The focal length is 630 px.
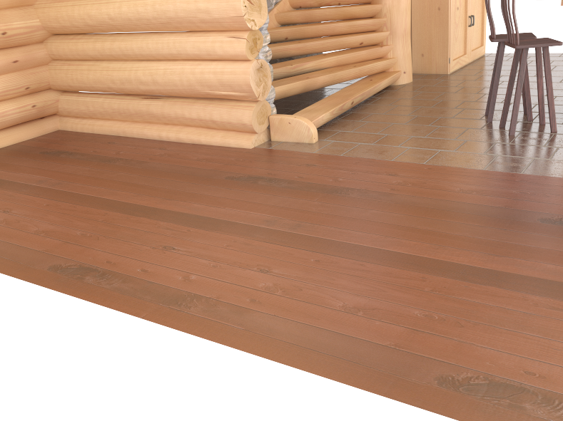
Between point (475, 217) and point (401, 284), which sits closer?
point (401, 284)

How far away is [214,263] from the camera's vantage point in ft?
13.3

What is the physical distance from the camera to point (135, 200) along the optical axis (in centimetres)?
530

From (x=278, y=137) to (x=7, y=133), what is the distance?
3405mm

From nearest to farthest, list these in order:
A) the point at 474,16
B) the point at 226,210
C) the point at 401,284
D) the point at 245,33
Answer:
the point at 401,284
the point at 226,210
the point at 245,33
the point at 474,16

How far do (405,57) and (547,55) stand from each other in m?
3.14

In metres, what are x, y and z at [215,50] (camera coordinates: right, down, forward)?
(-0.67, -1.61, 6.34)

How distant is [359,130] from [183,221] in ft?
8.99

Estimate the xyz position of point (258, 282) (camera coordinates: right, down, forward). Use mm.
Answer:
(-136, 428, 3762)

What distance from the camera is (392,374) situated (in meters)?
2.85

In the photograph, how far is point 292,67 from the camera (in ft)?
25.6

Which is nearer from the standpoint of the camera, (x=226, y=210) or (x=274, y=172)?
(x=226, y=210)

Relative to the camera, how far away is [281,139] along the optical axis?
665 centimetres

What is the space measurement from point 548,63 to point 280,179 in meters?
2.78

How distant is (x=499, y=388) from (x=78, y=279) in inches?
101

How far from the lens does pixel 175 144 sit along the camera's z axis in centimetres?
689

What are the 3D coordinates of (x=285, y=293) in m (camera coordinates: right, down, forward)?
(0.02, 0.47, 3.62)

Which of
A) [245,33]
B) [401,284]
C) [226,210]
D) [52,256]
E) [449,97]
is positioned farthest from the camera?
[449,97]

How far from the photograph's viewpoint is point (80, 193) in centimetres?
560

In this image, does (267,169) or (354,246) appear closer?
(354,246)

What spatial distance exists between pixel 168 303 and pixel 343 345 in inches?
43.1

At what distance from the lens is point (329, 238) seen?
14.0 ft

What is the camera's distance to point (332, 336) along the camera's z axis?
10.4 feet
